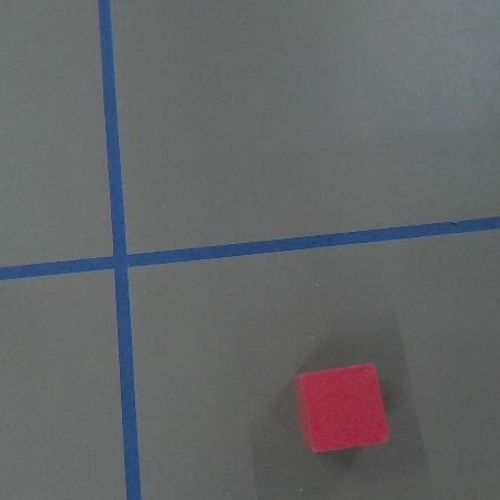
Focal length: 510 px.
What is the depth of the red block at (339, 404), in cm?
32.9
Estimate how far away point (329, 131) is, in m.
0.449
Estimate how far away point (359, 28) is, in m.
0.475
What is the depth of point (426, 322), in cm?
41.4
